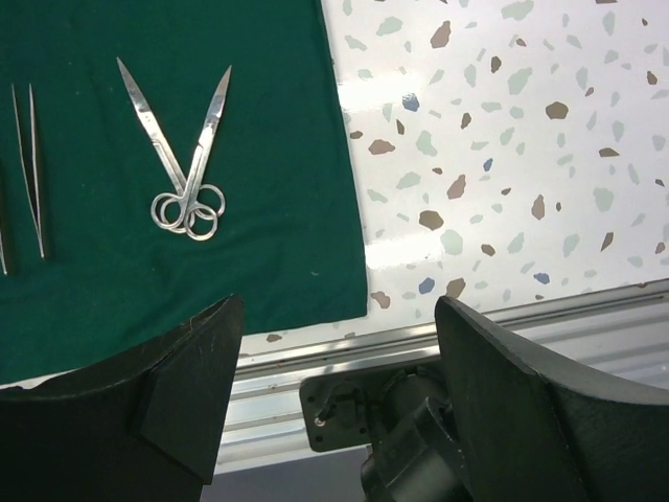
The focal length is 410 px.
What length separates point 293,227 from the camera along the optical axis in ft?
1.11

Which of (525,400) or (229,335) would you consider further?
(229,335)

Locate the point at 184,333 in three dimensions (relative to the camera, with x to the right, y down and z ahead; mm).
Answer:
(-41, 19, 105)

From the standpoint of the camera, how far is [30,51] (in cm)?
30.2

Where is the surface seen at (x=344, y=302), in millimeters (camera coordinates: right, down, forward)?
(1, 39, 353)

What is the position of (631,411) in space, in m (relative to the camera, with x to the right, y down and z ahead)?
(0.035, 0.019, 0.050)

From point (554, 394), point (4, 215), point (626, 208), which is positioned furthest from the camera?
point (626, 208)

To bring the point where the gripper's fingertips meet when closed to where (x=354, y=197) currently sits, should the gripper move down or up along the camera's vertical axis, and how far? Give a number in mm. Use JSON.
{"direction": "up", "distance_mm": 67}

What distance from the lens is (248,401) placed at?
0.37m

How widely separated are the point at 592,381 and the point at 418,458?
0.20m

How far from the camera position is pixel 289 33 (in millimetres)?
312

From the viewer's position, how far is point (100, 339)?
0.35m

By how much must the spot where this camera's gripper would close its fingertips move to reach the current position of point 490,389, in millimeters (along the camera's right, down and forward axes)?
(36, 13, -53)

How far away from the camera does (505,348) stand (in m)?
0.09

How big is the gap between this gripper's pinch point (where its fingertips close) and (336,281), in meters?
0.20

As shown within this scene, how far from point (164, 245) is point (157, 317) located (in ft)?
0.20

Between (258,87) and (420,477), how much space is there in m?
0.29

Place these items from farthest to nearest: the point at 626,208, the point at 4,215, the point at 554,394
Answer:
the point at 626,208, the point at 4,215, the point at 554,394

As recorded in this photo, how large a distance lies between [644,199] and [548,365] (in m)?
0.36

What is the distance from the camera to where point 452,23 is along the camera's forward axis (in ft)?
1.04

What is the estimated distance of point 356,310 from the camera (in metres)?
0.35

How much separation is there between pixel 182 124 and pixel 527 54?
279 mm

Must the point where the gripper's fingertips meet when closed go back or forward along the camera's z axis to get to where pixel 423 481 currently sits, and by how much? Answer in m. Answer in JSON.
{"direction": "forward", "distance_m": 0.087}

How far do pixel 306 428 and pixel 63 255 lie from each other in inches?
9.92

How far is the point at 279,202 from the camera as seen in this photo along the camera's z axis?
0.34 metres

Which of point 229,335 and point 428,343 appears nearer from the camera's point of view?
point 229,335

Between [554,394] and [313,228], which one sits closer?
[554,394]
